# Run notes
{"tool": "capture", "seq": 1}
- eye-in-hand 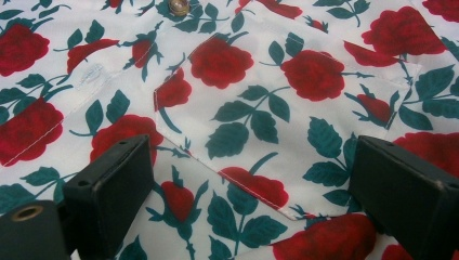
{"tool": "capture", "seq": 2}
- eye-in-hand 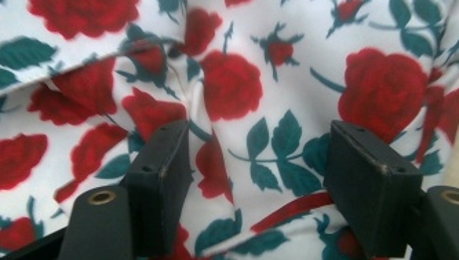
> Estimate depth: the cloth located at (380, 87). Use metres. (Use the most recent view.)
0.099 meters.
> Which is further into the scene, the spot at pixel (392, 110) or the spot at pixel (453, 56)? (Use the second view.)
The spot at pixel (453, 56).
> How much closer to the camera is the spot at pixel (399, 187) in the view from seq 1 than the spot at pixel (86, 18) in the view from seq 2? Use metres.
0.055 meters.
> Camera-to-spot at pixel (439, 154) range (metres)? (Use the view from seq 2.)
0.101 meters.
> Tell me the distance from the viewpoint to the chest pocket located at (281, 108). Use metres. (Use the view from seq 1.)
0.114 meters.
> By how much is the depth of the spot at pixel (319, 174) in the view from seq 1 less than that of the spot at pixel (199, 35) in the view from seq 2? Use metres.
0.024 meters.
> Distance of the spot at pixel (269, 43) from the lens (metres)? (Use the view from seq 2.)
0.115 meters.
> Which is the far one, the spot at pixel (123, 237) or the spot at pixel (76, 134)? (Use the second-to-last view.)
The spot at pixel (76, 134).
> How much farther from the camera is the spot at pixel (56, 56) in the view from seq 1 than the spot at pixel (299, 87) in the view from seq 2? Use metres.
0.023 meters.
